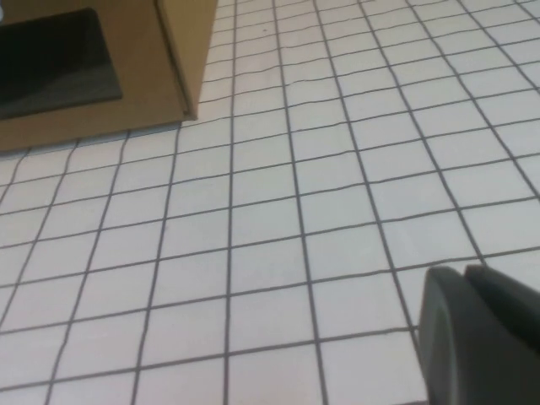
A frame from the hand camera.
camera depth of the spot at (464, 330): 9 cm
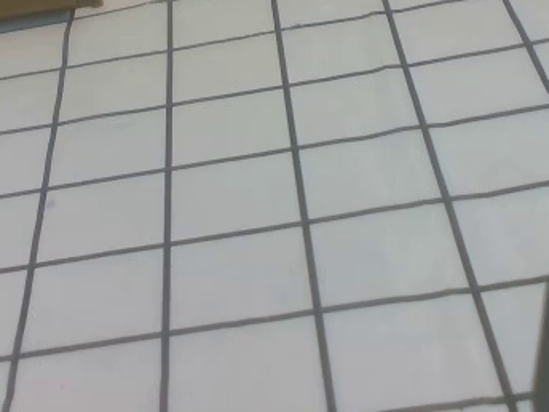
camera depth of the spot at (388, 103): 38 cm
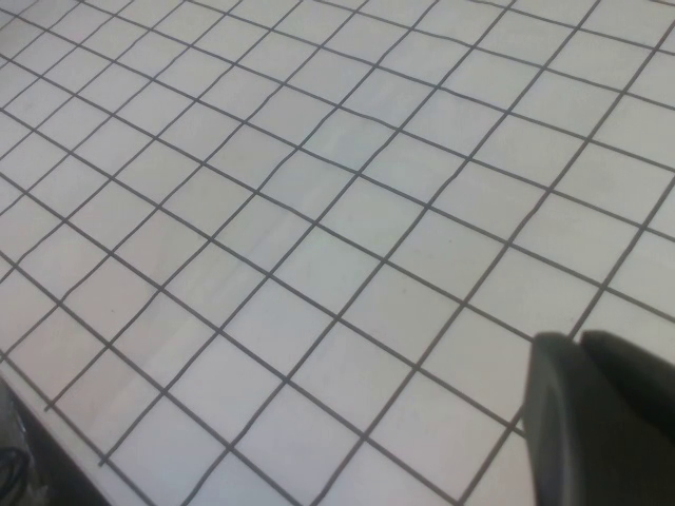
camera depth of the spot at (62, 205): 41 cm
